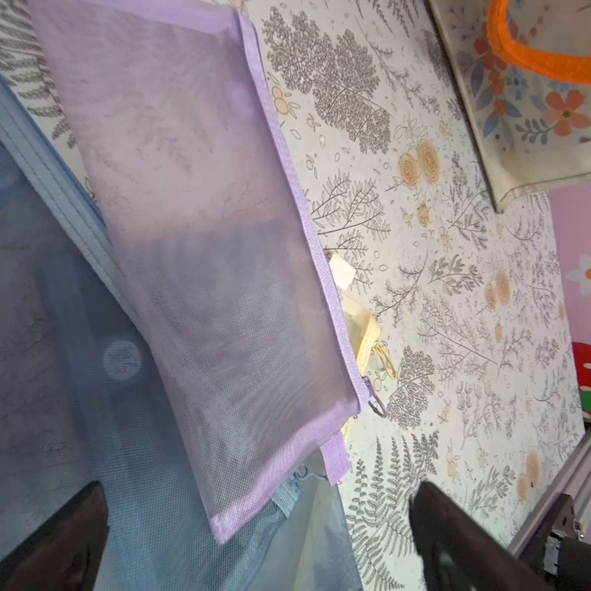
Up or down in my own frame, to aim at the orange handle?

Up

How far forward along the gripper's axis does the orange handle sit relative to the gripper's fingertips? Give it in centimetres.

Approximately 23 cm

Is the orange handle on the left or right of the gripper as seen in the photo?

Right

